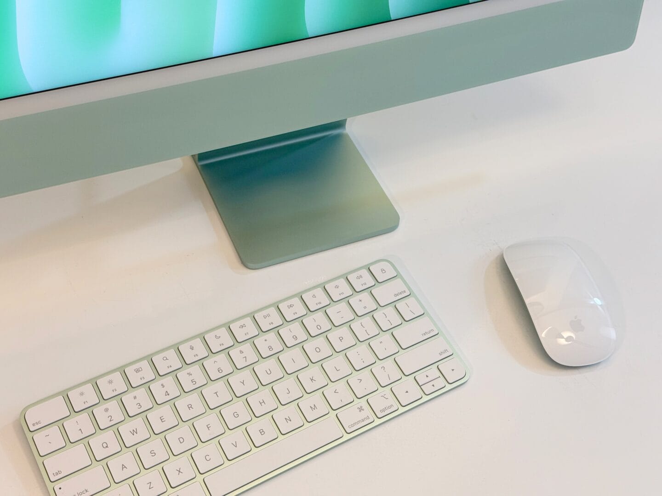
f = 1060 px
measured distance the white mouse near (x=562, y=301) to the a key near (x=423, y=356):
11 cm
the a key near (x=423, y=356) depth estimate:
76 cm
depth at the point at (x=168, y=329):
78 cm
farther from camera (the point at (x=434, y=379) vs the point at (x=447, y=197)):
the point at (x=447, y=197)
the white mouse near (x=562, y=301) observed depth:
78 cm
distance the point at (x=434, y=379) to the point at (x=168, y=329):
20 cm
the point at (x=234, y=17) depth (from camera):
70 cm
